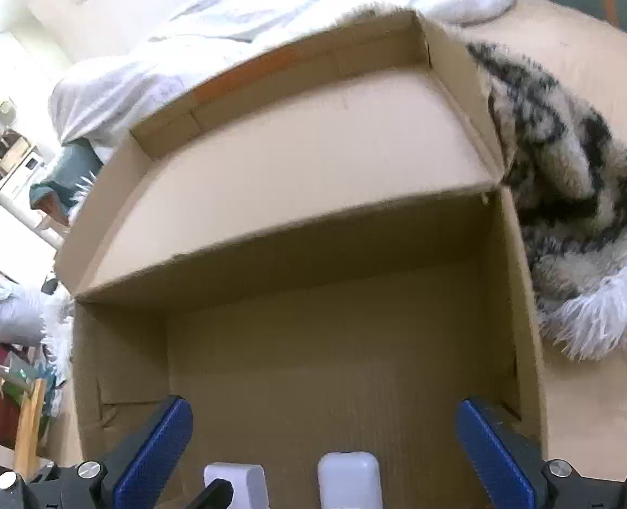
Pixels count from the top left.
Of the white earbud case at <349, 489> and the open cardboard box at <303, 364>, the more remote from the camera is the open cardboard box.
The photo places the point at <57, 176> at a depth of 16.9 inches.
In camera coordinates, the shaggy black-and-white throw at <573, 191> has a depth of 7.3 inches.
